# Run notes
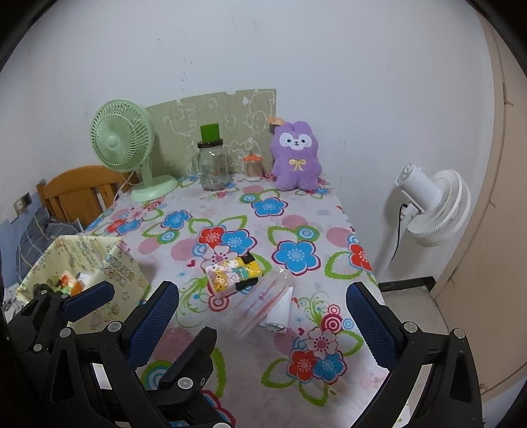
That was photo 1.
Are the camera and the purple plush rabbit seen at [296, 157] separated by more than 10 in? yes
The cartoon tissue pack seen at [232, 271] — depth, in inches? about 11 in
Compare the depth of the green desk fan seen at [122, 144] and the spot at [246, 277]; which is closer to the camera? the spot at [246, 277]
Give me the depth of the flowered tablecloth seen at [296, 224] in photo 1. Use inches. about 16 in
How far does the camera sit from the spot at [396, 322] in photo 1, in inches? about 3 in
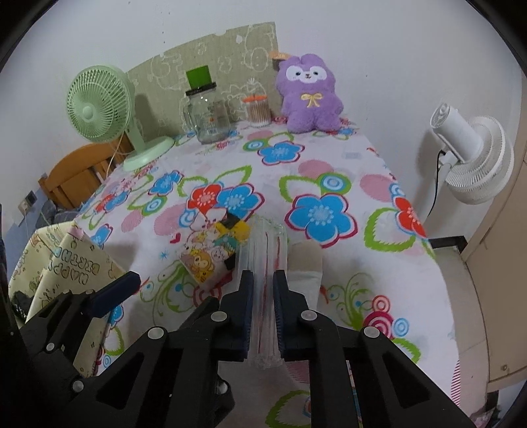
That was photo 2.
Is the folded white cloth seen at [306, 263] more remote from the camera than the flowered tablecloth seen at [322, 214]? no
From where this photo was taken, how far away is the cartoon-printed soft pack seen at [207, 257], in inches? about 7 in
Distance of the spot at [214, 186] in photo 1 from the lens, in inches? about 22 in
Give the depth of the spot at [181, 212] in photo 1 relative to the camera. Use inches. about 18 in
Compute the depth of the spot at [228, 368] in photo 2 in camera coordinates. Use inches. about 5 in
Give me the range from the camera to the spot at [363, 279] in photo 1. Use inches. about 11 in
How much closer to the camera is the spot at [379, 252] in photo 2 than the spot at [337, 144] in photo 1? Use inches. 17 in
